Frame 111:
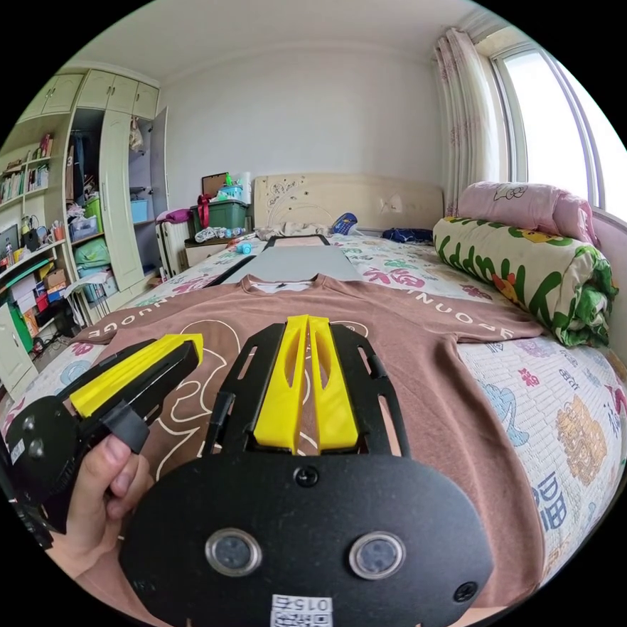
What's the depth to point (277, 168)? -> 214 cm
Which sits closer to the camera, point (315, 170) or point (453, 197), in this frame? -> point (453, 197)
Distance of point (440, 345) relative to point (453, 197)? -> 239 cm
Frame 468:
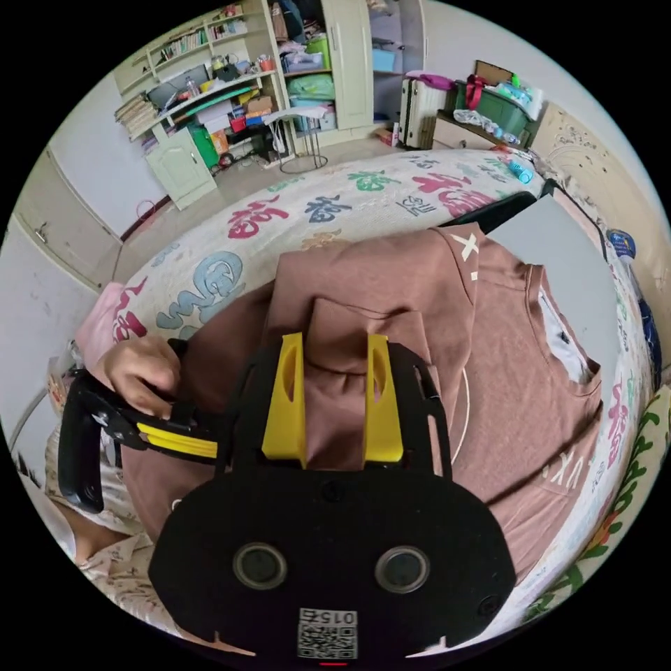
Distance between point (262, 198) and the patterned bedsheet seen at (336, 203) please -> 18 cm
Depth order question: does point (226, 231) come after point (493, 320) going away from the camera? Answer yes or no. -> yes
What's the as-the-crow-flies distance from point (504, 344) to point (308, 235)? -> 32 cm
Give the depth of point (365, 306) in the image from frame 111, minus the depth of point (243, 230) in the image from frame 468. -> 18 cm
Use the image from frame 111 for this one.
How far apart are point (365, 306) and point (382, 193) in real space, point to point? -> 234 cm
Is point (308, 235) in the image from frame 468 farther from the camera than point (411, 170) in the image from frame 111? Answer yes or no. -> no
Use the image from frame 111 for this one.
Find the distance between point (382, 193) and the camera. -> 215 cm
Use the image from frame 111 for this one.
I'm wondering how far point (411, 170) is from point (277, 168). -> 172 cm
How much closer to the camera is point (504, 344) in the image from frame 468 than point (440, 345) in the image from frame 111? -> 17 cm
